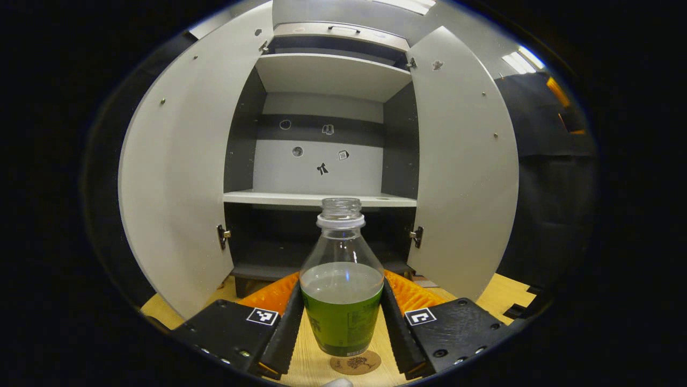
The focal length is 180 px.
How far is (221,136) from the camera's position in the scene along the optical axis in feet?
0.826

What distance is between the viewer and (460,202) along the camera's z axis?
28.0 cm

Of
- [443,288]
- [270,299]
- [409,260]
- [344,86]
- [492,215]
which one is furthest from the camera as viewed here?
[344,86]

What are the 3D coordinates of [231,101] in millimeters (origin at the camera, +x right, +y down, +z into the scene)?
(-243, -228, 249)

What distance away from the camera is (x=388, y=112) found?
598mm

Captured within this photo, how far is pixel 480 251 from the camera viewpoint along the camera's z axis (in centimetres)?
21.9

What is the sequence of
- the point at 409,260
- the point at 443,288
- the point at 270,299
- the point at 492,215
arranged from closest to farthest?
the point at 270,299, the point at 492,215, the point at 443,288, the point at 409,260

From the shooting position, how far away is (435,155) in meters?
0.353

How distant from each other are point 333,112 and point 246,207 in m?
0.501

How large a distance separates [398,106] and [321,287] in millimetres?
636

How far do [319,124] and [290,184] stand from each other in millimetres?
274

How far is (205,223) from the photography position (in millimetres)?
224

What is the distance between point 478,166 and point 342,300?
30.4 centimetres

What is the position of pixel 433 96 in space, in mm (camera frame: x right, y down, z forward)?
(216, -284, 323)

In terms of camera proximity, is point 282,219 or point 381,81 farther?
point 282,219

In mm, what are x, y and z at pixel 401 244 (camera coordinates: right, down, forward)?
(162, 162, 486)

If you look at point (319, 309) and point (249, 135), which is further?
point (249, 135)

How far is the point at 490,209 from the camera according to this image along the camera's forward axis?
0.687 feet

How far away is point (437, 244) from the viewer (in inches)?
13.22

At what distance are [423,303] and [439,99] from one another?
44.1 cm

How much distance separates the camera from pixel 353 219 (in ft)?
0.371

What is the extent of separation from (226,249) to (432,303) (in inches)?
15.49

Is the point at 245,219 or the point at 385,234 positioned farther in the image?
the point at 385,234
